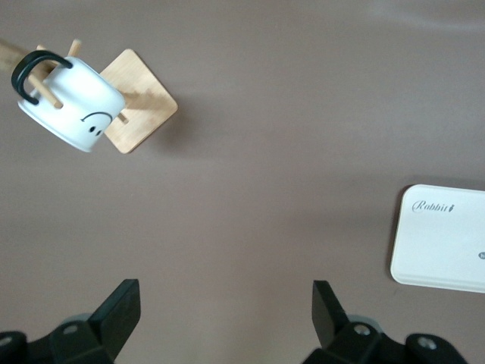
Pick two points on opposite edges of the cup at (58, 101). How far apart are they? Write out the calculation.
Physical size ≈ 8.6 cm
Edges: (41, 124), (87, 64)
Size in the image = sqrt((87 - 41)^2 + (124 - 64)^2) = 76 px
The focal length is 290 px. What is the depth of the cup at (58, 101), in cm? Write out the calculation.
Depth = focal length * physical size / size in the image = 290 * 8.6 / 76 = 32.8 cm
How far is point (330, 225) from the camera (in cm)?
63.9
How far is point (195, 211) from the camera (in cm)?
64.4
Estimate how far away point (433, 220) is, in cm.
62.5
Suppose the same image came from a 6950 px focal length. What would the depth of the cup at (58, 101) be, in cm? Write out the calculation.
Depth = focal length * physical size / size in the image = 6950 * 8.6 / 76 = 786.4 cm
